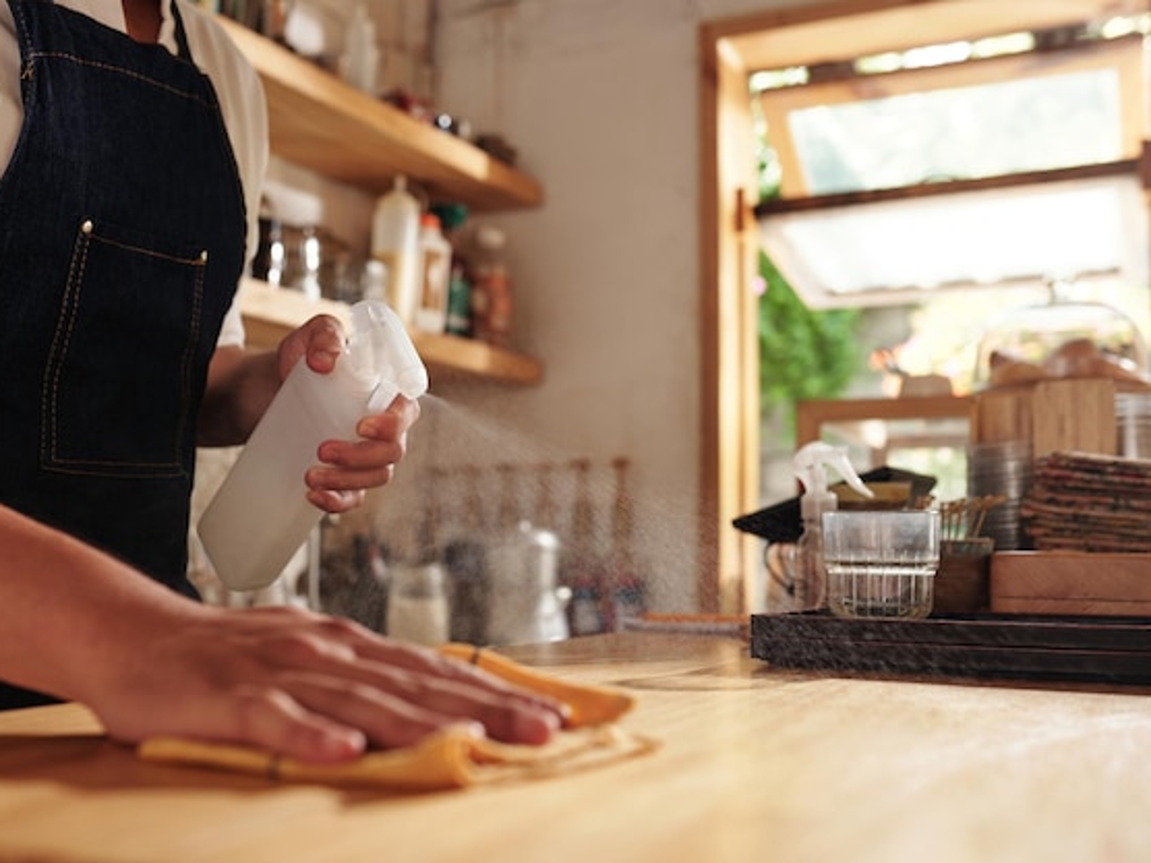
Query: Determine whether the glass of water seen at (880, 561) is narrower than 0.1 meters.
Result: yep
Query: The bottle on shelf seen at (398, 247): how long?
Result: 0.18 meters
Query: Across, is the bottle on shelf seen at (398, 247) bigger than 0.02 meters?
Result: yep
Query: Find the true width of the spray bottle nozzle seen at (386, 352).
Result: 0.04 meters
